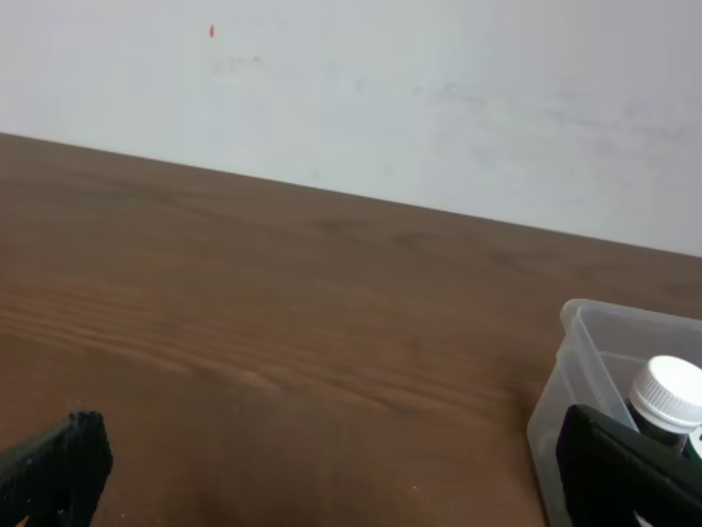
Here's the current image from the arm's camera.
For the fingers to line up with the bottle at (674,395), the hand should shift 15 centimeters right.
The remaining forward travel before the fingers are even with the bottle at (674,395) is 8 centimeters.
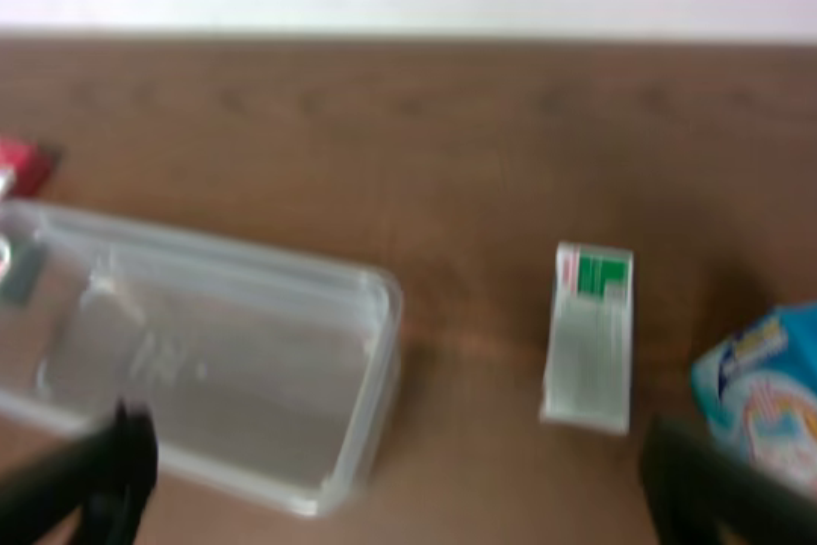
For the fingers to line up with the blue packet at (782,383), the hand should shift 19 centimeters right.
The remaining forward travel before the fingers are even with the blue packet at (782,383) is 13 centimeters.
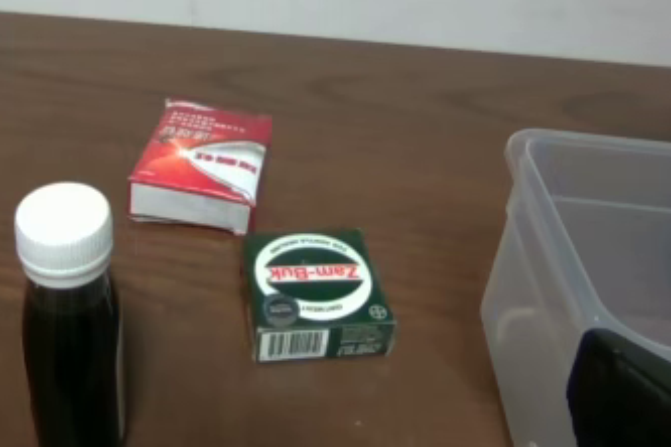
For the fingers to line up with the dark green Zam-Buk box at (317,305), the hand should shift 3 centimeters right.
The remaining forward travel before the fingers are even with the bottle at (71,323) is 9 centimeters.
